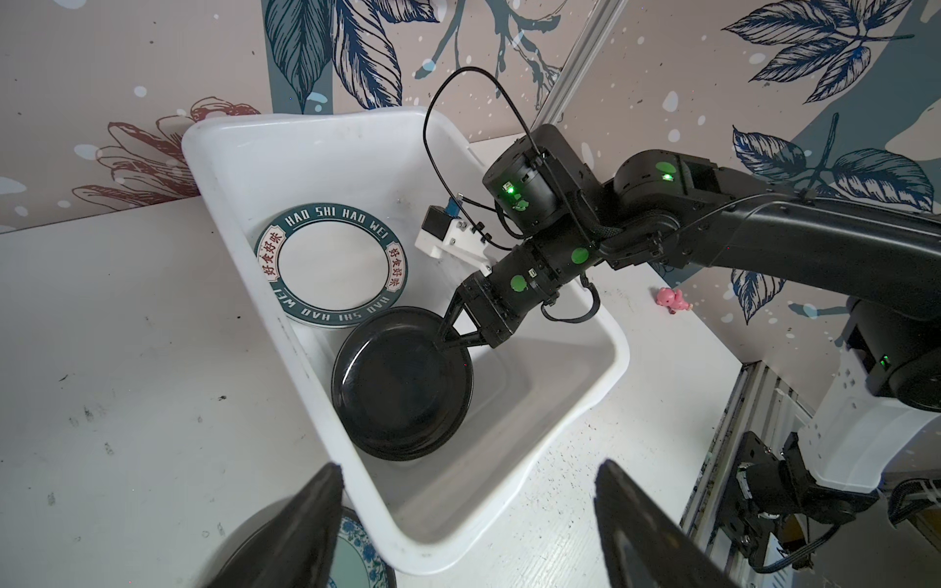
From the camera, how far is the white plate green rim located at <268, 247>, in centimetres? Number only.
40.0

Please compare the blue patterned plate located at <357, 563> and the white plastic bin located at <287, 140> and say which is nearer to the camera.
blue patterned plate

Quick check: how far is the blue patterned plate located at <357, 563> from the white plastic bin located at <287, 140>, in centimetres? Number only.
41.3

